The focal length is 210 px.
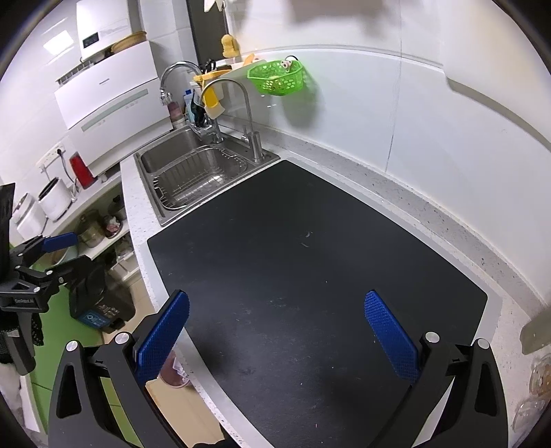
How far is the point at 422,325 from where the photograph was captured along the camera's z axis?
26.3 centimetres

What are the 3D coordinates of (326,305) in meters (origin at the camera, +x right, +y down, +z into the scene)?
(0.080, 0.114, 0.318)

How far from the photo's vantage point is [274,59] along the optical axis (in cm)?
44.5

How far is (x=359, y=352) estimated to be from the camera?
0.26m

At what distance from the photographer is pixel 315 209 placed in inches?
18.07

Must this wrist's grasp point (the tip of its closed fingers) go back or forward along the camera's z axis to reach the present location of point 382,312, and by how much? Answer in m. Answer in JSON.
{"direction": "back", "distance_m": 0.039}

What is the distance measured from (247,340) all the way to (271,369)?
2.36 inches

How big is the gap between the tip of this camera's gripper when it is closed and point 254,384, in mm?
218

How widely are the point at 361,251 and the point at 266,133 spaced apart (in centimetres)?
53.2

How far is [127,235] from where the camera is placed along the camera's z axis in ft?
4.35

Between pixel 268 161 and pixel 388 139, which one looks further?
pixel 268 161

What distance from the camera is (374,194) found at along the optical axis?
47.2cm

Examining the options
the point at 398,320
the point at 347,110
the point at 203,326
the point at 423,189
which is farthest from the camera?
the point at 347,110

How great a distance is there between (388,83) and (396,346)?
1.405ft

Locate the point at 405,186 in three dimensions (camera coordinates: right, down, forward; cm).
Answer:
(28.1, -10.2, 39.4)

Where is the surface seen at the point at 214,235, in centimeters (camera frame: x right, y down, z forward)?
(-13.4, 0.5, 44.3)

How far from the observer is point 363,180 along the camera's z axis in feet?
1.57

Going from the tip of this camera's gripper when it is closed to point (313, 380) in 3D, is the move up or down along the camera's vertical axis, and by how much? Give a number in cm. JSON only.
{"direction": "down", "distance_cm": 17.1}

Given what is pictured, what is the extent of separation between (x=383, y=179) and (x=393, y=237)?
0.14 meters

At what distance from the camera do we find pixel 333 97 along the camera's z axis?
41.1 cm

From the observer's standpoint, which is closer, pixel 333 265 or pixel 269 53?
pixel 333 265

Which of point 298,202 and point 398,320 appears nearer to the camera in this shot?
point 398,320

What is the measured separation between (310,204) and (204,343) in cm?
35.6

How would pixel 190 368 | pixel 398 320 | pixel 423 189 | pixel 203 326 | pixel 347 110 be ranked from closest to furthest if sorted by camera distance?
1. pixel 398 320
2. pixel 190 368
3. pixel 203 326
4. pixel 423 189
5. pixel 347 110

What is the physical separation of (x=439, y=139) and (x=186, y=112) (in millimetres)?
1279

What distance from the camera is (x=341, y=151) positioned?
1.632 ft

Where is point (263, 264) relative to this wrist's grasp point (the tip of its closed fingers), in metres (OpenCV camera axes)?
(-0.025, 0.021, 0.254)
